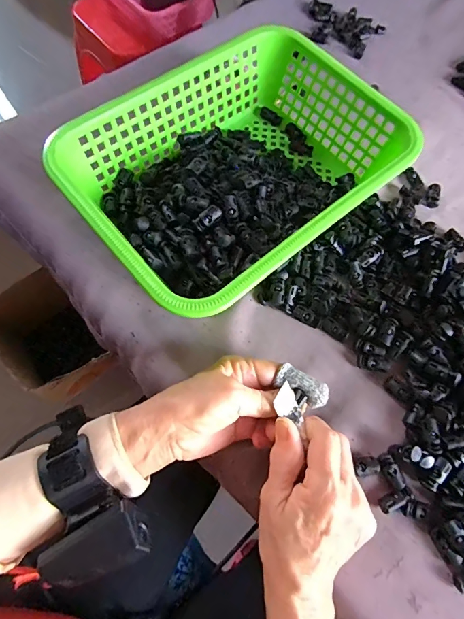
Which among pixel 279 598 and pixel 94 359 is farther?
pixel 94 359

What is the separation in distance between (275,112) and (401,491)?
0.42 meters

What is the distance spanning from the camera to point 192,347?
1.138 feet

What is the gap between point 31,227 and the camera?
39.2cm

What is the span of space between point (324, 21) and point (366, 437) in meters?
0.55

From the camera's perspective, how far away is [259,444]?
0.29 metres

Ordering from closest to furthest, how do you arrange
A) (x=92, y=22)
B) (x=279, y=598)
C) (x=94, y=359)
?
(x=279, y=598)
(x=94, y=359)
(x=92, y=22)

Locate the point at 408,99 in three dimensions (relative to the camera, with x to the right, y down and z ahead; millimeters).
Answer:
(222, -263, 475)

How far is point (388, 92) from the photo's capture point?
1.579 feet

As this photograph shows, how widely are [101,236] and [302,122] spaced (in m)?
0.28

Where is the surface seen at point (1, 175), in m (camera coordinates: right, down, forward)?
(-0.251, -0.145, 0.411)

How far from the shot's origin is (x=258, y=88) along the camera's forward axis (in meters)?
0.44

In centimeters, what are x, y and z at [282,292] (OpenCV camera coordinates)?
(4.7, -1.6, 35.4)

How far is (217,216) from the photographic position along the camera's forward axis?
331 mm

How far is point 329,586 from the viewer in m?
0.26

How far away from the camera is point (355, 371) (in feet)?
1.13

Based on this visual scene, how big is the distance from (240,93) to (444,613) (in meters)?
0.52

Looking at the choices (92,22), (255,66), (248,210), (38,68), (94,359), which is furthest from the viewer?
(38,68)

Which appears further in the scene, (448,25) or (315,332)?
(448,25)

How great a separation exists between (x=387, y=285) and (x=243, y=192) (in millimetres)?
168

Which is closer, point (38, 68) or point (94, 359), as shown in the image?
point (94, 359)

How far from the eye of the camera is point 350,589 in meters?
0.29

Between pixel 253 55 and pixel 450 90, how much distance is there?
0.27 m
